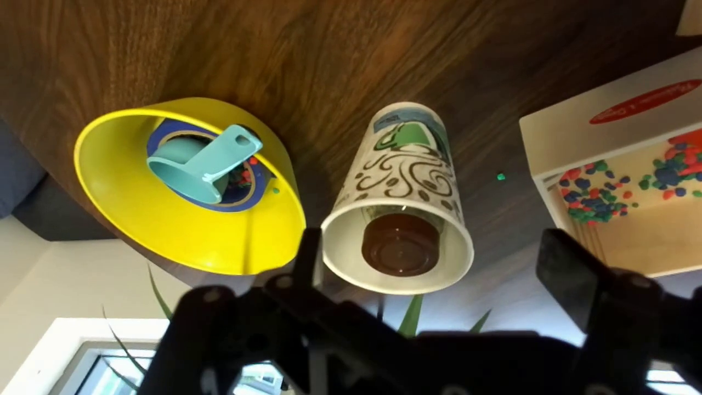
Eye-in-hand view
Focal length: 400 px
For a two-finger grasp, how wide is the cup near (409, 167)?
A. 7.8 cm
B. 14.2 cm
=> A.
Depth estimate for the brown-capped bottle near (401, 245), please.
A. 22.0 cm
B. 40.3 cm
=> A.
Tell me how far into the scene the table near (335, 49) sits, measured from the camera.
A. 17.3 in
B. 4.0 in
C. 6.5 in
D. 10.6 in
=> D.
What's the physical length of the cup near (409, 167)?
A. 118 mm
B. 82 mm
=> A.
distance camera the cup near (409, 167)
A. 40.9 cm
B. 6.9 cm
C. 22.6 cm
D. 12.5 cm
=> C.
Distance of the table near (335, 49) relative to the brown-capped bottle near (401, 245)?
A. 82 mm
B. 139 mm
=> B.
